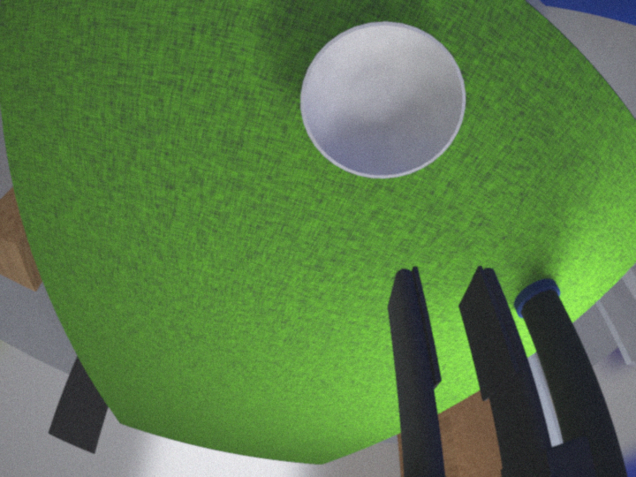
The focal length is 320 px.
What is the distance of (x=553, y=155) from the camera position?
304 mm

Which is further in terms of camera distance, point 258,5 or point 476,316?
point 258,5

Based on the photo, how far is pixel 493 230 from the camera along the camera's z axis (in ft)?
1.25

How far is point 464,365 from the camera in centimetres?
63.5

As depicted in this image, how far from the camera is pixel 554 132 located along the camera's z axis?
0.934 ft

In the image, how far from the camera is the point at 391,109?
0.927 feet

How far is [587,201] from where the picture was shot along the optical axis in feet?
1.12

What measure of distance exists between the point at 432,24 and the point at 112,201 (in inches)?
16.40

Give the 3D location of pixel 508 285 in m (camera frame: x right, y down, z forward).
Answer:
(0.308, 0.077, 0.455)

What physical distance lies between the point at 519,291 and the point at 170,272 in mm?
564

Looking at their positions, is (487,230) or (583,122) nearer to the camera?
(583,122)

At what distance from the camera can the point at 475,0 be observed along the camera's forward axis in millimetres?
208

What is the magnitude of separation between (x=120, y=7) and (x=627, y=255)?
2.770 ft

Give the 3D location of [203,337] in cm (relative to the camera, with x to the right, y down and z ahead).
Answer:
(-21.6, 18.7, 56.1)

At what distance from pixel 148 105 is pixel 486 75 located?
33.9 centimetres

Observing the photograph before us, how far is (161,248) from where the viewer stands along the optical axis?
1.350 ft
